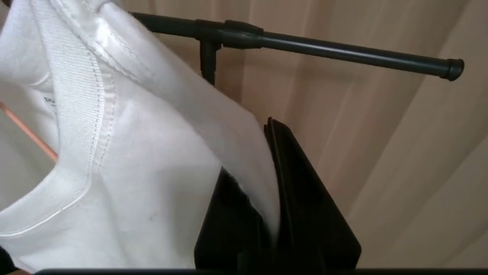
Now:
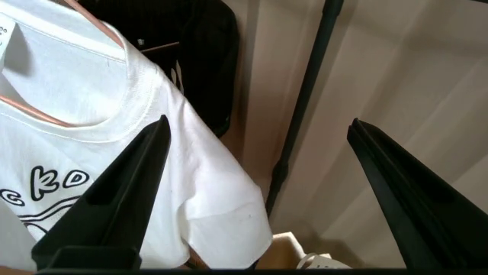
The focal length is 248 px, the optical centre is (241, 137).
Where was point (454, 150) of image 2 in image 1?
[359, 153]
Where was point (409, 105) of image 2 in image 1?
[313, 123]
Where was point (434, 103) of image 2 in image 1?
[331, 119]
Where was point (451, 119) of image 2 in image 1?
[348, 129]
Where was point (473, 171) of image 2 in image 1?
[377, 168]
